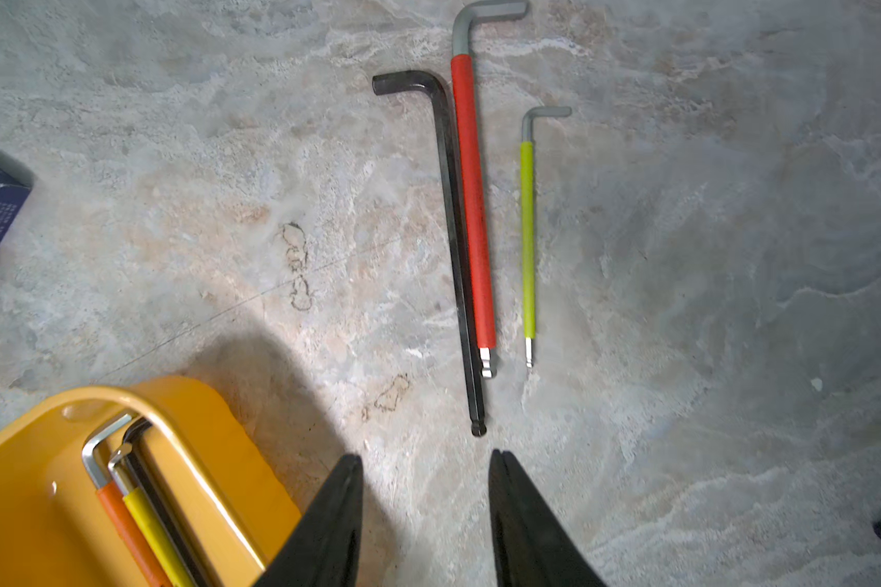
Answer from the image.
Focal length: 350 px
**Question:** What's the left-right and up-down distance between where the gripper is pointing and the thinner green hex key?
A. 8 cm to the right and 7 cm down B. 8 cm to the left and 7 cm down C. 8 cm to the right and 7 cm up D. 8 cm to the left and 7 cm up
**Answer:** C

**Question:** how far till the fingertips are even with the thinner green hex key
A. 27 cm B. 13 cm C. 19 cm D. 10 cm
**Answer:** C

